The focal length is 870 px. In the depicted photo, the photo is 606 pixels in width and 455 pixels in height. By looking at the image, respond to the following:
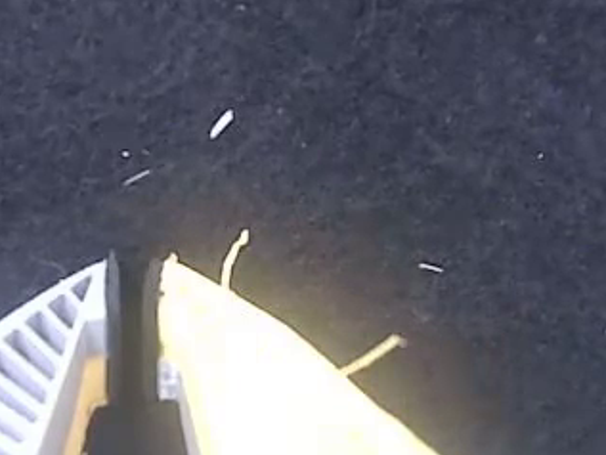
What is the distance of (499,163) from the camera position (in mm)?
133

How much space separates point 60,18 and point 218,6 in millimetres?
24

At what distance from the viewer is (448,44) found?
14.2cm

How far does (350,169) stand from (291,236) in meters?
0.013

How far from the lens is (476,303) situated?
0.444ft

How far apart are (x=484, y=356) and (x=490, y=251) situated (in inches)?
0.63

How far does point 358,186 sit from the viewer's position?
0.428ft

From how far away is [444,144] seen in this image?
132 millimetres

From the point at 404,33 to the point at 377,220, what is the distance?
0.032 m

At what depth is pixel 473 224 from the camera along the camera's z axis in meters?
0.134

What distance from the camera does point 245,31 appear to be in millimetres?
134

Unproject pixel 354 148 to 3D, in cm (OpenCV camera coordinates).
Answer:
(0.8, -1.2, 13.0)

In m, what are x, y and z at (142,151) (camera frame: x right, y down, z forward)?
(-0.025, -0.012, 0.133)

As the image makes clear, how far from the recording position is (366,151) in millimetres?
130

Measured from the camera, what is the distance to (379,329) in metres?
0.133

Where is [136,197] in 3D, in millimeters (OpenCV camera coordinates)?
(-26, -5, 134)
